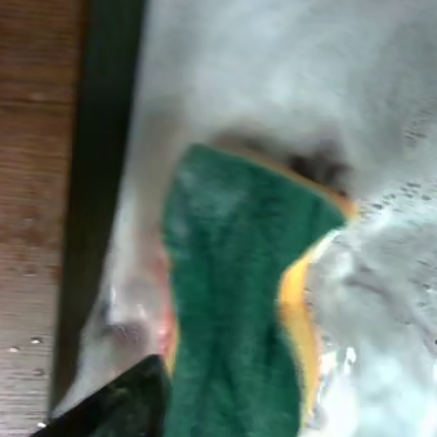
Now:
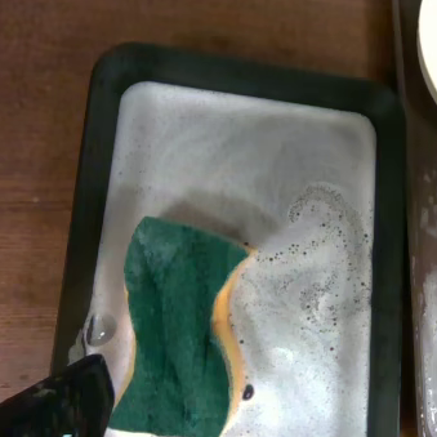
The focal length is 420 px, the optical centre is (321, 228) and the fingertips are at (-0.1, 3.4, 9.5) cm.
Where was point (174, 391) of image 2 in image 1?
[225, 398]
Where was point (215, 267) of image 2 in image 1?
[293, 236]
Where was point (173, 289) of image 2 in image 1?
[231, 261]
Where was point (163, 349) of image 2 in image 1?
[213, 341]
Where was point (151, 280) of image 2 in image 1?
[200, 243]
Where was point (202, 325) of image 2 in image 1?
[265, 316]
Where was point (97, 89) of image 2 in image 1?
out of view
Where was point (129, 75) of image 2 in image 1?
out of view
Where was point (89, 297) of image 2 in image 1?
[107, 250]
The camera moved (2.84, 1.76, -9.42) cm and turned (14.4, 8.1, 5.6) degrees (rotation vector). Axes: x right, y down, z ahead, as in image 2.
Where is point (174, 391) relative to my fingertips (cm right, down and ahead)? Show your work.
In image 1: (225, 398)
Lens distortion: small
Corrected for the turn = (225, 398) rotated by (-14.4, -8.1, -5.6) degrees = (165, 565)
Shift in y = 565 − 391 = 174 px
Pixels from centre = 565 − 228 = 337 px
Depth = (focal length × move down − pixels from centre × move ahead) / shift = (420 × 1.76 − 337 × (-9.42)) / 174 = (739.2 − (-3174.54)) / 174 = 3913.74 / 174 = 22.5 cm
Right of the camera = (x − centre x) × depth / focal length = (174 − 321) × 22.5 / 420 = -7.9 cm
Down from the camera = (y − centre y) × depth / focal length = (391 − 228) × 22.5 / 420 = 8.7 cm
Offset = (right, down, depth) − fingertips = (-7.9, 8.7, 22.5) − (-0.1, 3.4, 9.5) = (-7.8, 5.3, 13.0) cm
Between the fingers? no
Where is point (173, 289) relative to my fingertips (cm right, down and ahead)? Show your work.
In image 1: (231, 261)
Lens distortion: small
Corrected for the turn = (231, 261) rotated by (-14.4, -8.1, -5.6) degrees = (169, 389)
Shift in y = 389 − 289 = 100 px
Pixels from centre = 389 − 228 = 161 px
Depth = (focal length × move down − pixels from centre × move ahead) / shift = (420 × 1.76 − 161 × (-9.42)) / 100 = (739.2 − (-1516.62)) / 100 = 2255.82 / 100 = 22.6 cm
Right of the camera = (x − centre x) × depth / focal length = (173 − 321) × 22.6 / 420 = -8.0 cm
Down from the camera = (y − centre y) × depth / focal length = (289 − 228) × 22.6 / 420 = 3.3 cm
Offset = (right, down, depth) − fingertips = (-8.0, 3.3, 22.6) − (-0.1, 3.4, 9.5) = (-7.9, -0.1, 13.1) cm
Between the fingers? no
